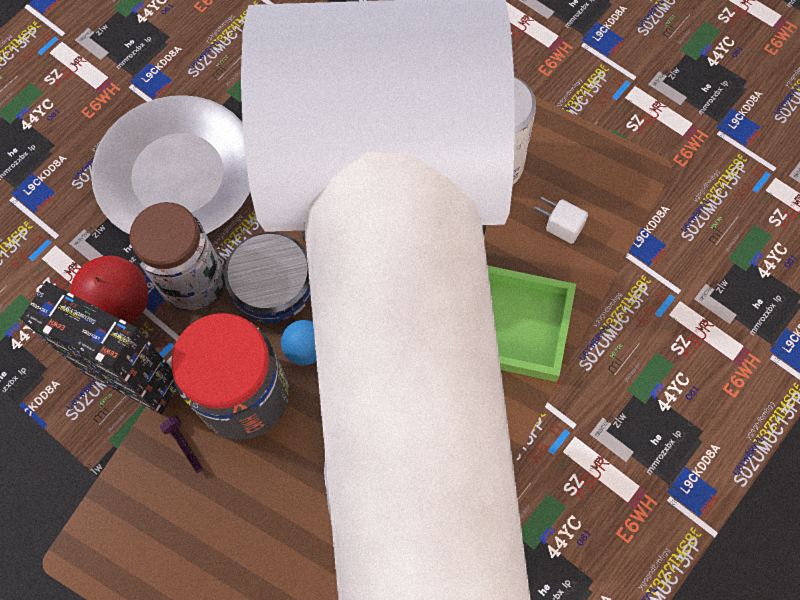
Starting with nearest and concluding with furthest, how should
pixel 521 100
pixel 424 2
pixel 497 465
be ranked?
pixel 497 465 < pixel 424 2 < pixel 521 100

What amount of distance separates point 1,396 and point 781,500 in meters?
1.308

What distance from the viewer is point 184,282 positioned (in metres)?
0.890

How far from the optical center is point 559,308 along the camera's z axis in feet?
3.118

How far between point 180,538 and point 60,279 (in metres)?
0.291

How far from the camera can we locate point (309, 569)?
0.872 m

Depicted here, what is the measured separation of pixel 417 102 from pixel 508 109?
39 millimetres

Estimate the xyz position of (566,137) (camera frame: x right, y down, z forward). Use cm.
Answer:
(17.4, -17.0, 102.0)

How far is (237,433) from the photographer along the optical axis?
2.901ft

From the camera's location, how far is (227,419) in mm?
833

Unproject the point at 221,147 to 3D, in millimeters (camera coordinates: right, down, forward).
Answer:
(-187, -159, 1017)

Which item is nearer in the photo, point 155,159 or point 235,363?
point 235,363

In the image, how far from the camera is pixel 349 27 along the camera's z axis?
0.421 meters

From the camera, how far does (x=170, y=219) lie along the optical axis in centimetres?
86.4

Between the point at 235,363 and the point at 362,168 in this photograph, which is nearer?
the point at 362,168

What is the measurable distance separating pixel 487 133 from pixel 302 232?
57.0cm

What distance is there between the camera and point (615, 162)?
39.70 inches
